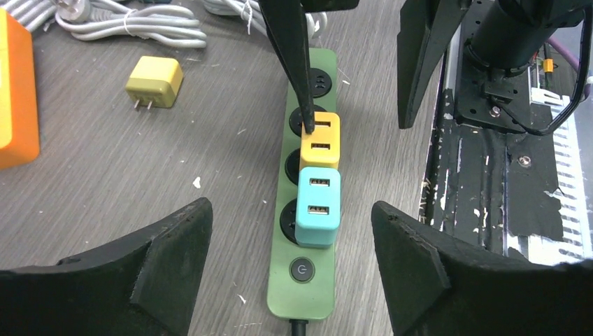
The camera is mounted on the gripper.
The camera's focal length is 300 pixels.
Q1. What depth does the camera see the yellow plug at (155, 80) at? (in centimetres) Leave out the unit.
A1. 28.6

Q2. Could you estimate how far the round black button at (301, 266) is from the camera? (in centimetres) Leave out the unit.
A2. 20.6

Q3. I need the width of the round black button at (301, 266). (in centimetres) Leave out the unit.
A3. 1.6

